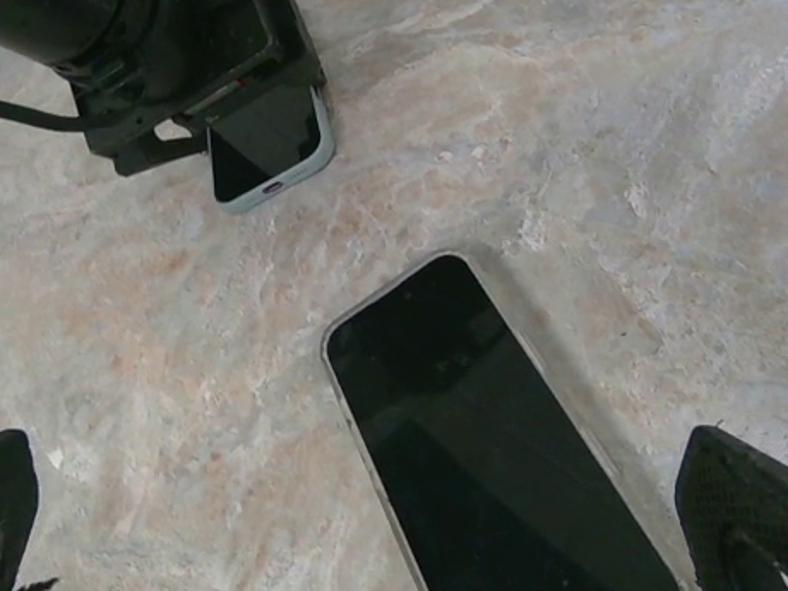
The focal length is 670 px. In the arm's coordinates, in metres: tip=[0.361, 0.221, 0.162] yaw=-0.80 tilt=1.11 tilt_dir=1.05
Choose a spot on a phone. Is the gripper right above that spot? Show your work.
Phone: at (518, 535)
Going straight down, the gripper lands at: (584, 568)
Gap right in the image ≈ -0.018 m
Gap up in the image ≈ 0.010 m
Image right, in the arm's axes = (cos(yaw), sin(yaw)) = (cos(-0.80), sin(-0.80)) = (0.697, -0.717)
Image up, in the arm's axes = (-sin(yaw), cos(yaw)) = (0.717, 0.697)
Move = gap right × image right + gap up × image up = -0.018 × (0.697, -0.717) + 0.010 × (0.717, 0.697) = (-0.005, 0.020) m
Target = tip + move = (0.361, 0.221) + (-0.005, 0.020) = (0.356, 0.241) m
Length of the move = √((-0.005)² + 0.020²) = 0.021 m
Lined up (within 0.02 m)? 0.021 ≥ 0.02, so no
